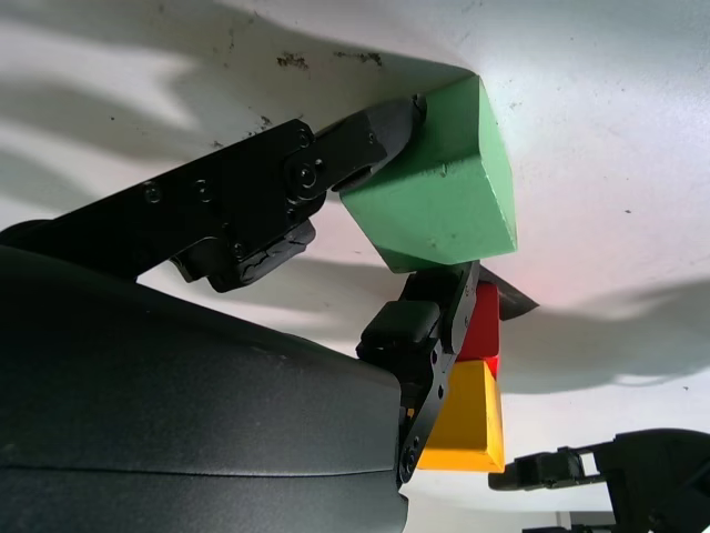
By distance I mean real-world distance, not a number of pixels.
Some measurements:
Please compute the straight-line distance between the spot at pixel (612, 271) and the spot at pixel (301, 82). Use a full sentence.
The Euclidean distance from the spot at pixel (612, 271) to the spot at pixel (301, 82) measures 181 mm.
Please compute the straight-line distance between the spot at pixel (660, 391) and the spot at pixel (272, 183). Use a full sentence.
The Euclidean distance from the spot at pixel (660, 391) to the spot at pixel (272, 183) measures 364 mm.
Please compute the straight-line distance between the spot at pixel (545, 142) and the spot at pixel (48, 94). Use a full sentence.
The Euclidean distance from the spot at pixel (545, 142) to the spot at pixel (48, 94) measures 205 mm.
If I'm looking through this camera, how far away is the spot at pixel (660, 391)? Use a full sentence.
As far as I can tell, the spot at pixel (660, 391) is 331 mm from the camera.
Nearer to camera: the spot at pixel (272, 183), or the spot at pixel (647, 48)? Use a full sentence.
Looking at the spot at pixel (272, 183) and the spot at pixel (647, 48), the camera sits closer to the spot at pixel (272, 183).
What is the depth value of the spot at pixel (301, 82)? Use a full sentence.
The spot at pixel (301, 82) has a depth from the camera of 162 mm.
